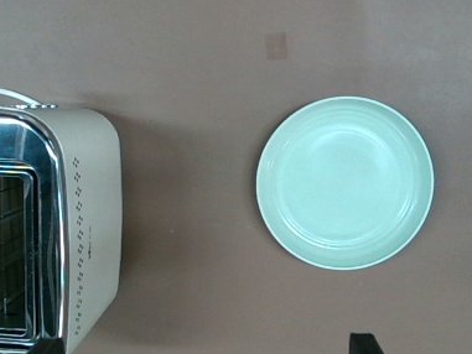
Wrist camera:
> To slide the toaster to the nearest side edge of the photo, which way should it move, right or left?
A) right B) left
B)
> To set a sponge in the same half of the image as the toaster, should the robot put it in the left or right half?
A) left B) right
A)
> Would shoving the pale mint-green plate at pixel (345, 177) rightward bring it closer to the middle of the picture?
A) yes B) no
B)
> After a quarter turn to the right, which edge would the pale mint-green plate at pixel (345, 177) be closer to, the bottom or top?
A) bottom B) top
A)
